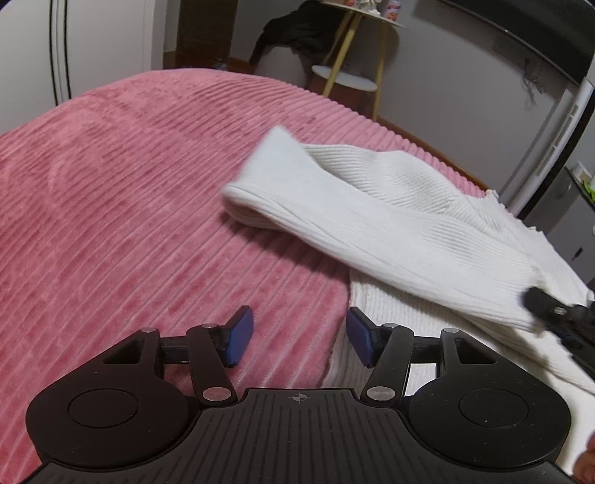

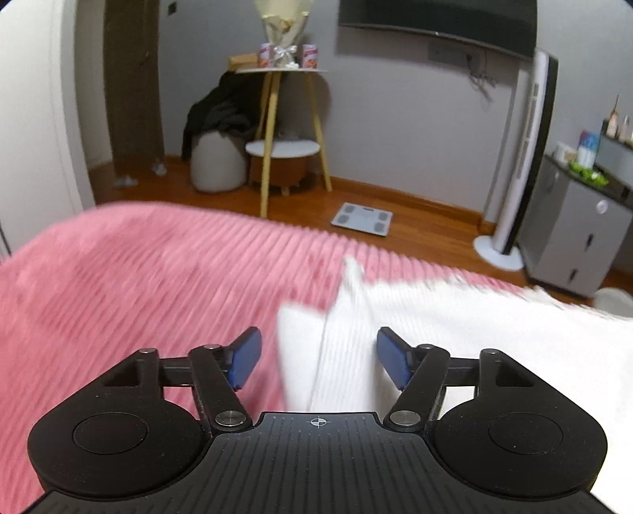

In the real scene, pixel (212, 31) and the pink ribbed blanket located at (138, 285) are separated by 199.1cm, point to point.
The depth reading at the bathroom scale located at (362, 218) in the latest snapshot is 143.5cm.
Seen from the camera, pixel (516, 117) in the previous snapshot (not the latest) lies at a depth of 106.1cm.
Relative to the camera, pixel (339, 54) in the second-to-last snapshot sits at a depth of 113.3cm.
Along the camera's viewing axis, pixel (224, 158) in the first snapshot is 24.4cm out.
